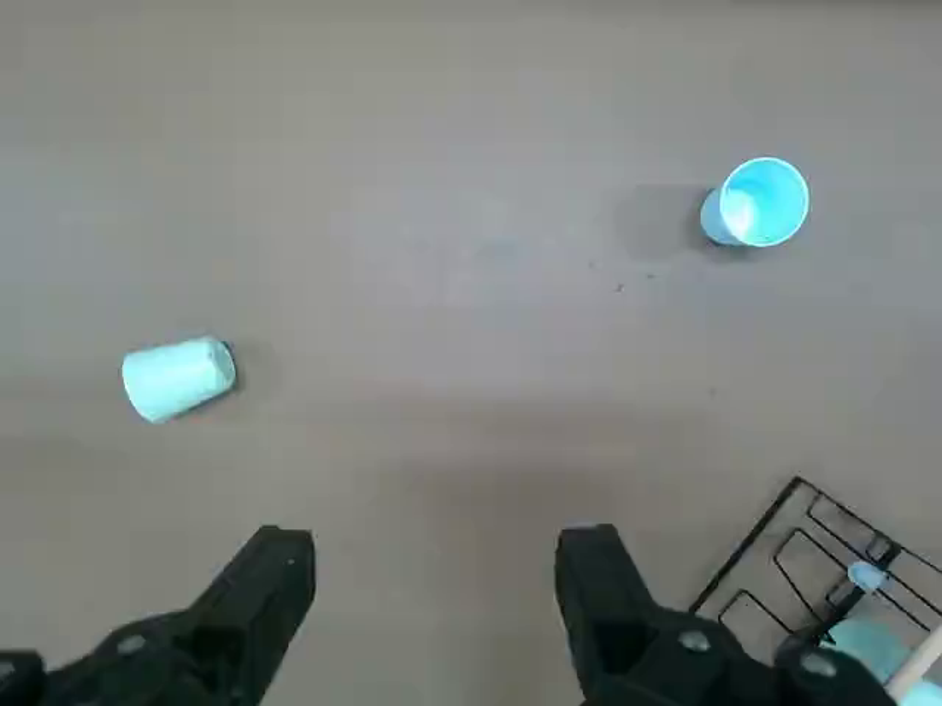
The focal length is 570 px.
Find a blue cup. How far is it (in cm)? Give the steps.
Pixel: (171, 378)
Endpoints: (172, 345), (188, 409)
Size in the image = √((188 − 172)² + (409 − 345)²) = 66 px
True size ≈ 6.6 cm
Distance from the camera = focal length × true size / size in the image = 570 × 6.6 / 66 = 57.0 cm
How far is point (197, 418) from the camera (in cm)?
61.7
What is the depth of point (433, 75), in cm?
57.6
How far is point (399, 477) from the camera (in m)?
0.615
